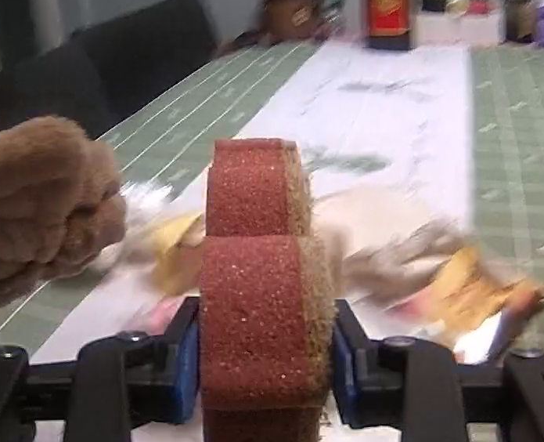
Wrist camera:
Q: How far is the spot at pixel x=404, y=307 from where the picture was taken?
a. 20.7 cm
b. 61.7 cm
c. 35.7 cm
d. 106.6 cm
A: c
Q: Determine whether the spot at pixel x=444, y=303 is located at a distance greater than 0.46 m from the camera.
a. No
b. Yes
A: a
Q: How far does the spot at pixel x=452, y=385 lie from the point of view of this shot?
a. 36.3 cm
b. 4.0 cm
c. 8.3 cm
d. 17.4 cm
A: c
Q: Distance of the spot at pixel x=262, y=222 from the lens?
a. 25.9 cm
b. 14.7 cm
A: b
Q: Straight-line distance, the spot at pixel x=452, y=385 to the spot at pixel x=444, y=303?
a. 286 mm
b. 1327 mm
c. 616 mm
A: a
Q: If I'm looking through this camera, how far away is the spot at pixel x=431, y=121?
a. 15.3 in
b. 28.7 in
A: b
